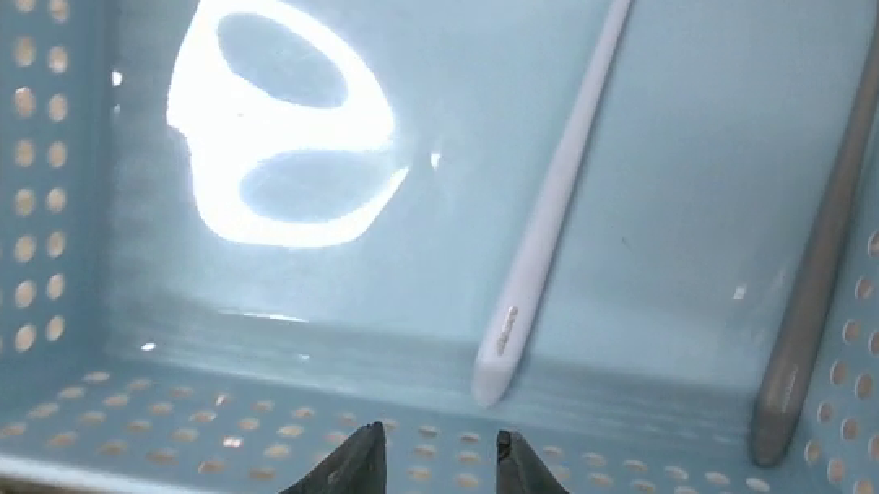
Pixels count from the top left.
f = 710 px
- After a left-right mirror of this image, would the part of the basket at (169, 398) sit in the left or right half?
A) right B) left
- A
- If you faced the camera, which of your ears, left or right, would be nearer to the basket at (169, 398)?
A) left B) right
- B
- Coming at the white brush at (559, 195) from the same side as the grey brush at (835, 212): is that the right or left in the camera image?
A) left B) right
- B
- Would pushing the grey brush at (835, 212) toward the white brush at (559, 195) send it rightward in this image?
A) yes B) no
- B
